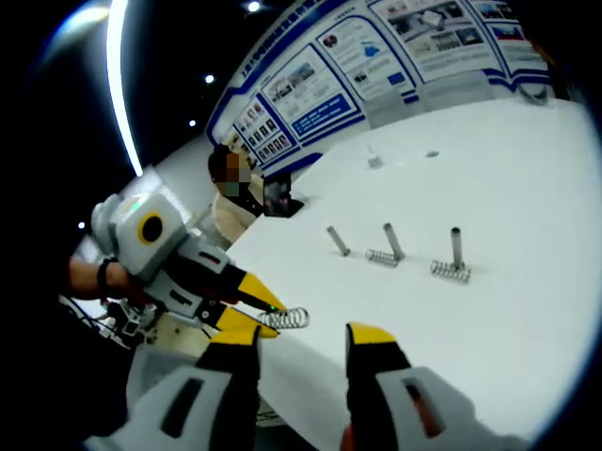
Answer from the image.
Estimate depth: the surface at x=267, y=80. approx. 85.3 in
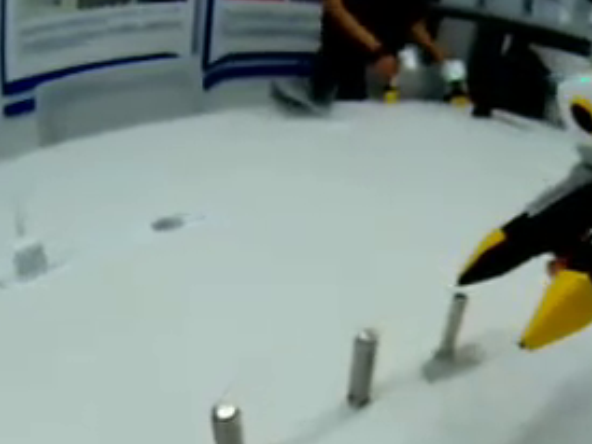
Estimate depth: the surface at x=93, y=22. approx. 71.7 in
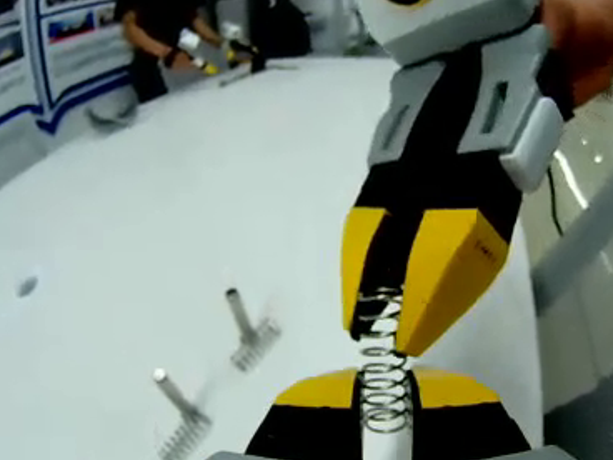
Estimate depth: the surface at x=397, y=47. approx. 5.7 in
